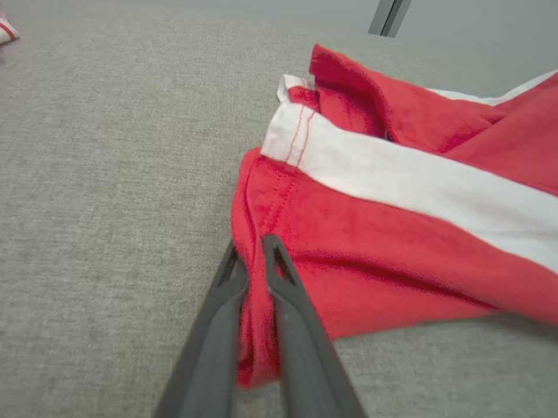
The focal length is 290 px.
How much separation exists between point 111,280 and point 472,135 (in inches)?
7.69

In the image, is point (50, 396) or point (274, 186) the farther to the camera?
point (274, 186)

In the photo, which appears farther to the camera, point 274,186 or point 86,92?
point 86,92

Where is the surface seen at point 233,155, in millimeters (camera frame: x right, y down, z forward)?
(-24, -27, 148)

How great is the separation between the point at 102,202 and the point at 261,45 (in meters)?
0.195

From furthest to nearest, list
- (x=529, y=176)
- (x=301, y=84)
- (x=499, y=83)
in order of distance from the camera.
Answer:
(x=499, y=83) > (x=301, y=84) > (x=529, y=176)

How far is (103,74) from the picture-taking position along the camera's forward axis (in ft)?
0.581

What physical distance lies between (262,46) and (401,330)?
0.235m

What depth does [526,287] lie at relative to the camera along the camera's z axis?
4.25 inches

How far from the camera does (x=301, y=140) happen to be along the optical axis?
0.421 ft

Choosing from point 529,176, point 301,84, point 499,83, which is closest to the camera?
point 529,176

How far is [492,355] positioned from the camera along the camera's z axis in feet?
0.369

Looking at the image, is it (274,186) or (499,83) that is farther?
(499,83)

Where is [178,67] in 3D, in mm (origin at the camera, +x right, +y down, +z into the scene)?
(-70, -98, 195)

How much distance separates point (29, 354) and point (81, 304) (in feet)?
0.069

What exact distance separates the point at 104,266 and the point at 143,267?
15 mm

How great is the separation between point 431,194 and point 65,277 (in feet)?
0.493

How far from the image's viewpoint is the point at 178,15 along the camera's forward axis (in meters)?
0.271

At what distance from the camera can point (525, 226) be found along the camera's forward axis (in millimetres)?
121

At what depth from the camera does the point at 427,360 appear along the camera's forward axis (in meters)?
0.107

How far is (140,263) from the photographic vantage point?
0.106 m

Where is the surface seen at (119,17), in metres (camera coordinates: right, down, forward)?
(-0.142, -0.172, 0.247)

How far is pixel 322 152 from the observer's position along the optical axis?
129 millimetres
